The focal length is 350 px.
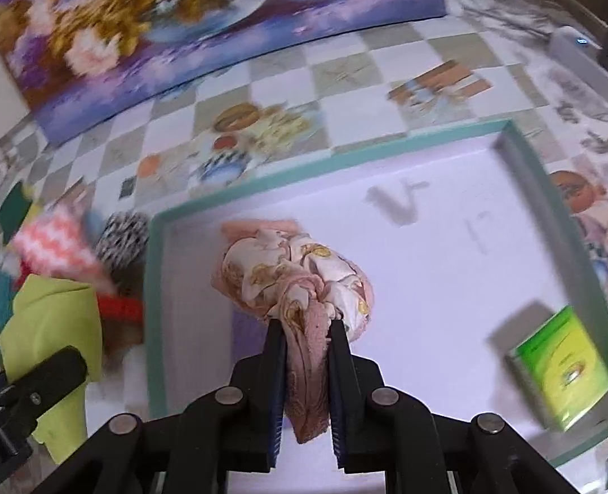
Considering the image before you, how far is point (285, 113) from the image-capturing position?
310 millimetres

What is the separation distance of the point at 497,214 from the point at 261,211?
17.8 centimetres

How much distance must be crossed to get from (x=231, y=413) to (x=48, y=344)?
4.90 inches

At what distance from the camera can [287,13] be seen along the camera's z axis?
32.9cm

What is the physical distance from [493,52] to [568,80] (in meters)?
0.09

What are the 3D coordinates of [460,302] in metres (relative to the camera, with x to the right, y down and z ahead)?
(0.099, 0.036, 0.203)

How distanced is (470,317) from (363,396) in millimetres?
147

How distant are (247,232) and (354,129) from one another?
0.17 metres

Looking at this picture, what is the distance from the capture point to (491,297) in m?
0.20

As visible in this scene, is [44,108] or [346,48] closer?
[346,48]

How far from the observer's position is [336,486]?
17.3cm

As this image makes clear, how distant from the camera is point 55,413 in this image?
120 mm

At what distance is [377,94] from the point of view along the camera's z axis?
29.3 centimetres

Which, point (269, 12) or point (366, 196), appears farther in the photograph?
point (269, 12)

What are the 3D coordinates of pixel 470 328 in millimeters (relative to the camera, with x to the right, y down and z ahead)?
(104, 51, 194)

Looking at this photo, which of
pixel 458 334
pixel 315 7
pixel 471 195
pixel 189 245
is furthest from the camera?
pixel 315 7

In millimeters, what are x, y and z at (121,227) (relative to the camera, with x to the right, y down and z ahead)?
(-149, -15, 255)

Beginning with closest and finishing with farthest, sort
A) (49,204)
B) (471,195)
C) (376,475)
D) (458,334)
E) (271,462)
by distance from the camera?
(271,462), (376,475), (458,334), (471,195), (49,204)

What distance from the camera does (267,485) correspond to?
18.2 cm

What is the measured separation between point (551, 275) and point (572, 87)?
0.725ft

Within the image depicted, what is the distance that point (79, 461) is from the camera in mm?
51

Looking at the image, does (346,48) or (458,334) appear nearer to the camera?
(458,334)

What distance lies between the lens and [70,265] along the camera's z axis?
21.6cm
